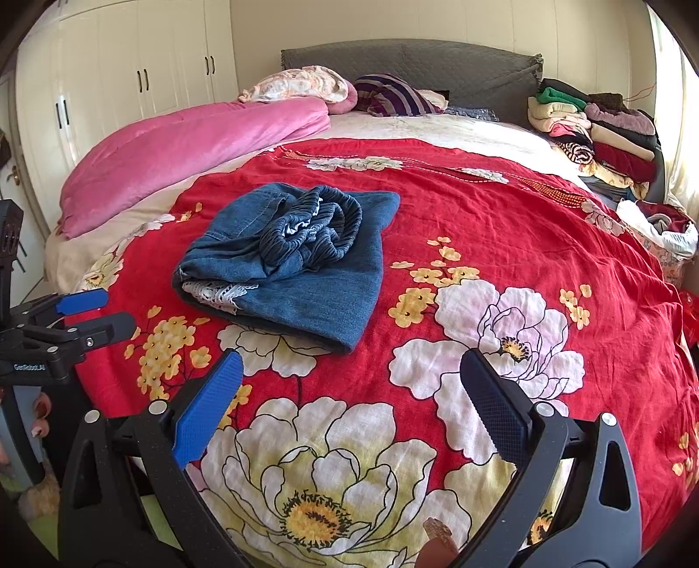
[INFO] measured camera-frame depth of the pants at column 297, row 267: 0.230 meters
